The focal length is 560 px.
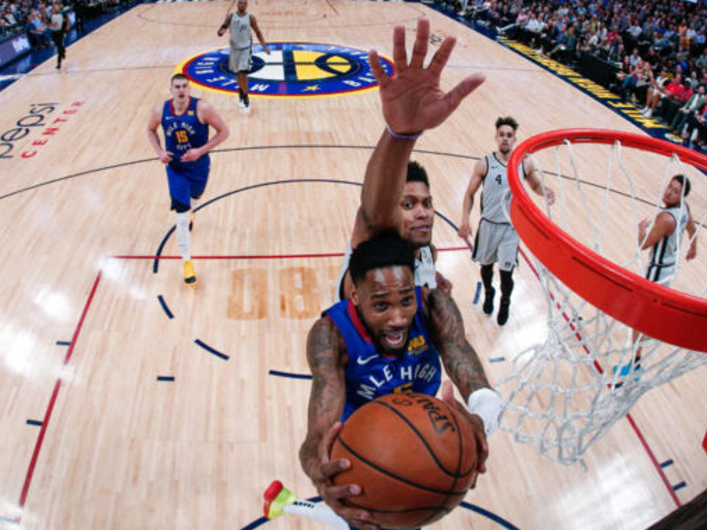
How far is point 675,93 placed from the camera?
1020 cm

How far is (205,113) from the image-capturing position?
17.4ft

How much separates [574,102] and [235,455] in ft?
32.2

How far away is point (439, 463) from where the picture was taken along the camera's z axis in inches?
66.3

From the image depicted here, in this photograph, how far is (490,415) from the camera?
2.04 metres

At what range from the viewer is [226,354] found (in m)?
4.63

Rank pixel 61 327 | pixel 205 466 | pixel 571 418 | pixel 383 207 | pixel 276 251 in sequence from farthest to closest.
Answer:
pixel 276 251
pixel 61 327
pixel 205 466
pixel 571 418
pixel 383 207

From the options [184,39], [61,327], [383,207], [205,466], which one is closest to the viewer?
[383,207]

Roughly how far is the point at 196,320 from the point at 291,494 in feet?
7.34

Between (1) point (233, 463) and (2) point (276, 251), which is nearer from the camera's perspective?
(1) point (233, 463)

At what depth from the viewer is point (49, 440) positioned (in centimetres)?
395

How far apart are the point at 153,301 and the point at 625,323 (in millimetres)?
4193

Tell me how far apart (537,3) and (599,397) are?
18.0 m

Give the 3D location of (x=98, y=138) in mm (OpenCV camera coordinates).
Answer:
(-3909, -1947, 8800)

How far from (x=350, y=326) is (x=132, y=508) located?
2.14m

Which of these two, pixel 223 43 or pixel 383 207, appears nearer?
pixel 383 207

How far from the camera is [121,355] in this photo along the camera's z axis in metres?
4.65

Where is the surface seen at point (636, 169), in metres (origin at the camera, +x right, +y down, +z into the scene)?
(4.09, -1.39, 7.90)

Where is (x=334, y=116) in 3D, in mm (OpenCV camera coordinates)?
(-324, -2612, 9835)

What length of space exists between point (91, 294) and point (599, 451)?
4.51 m

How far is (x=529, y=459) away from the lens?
12.4ft

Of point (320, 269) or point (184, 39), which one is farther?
point (184, 39)

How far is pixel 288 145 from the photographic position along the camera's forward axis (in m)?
8.58
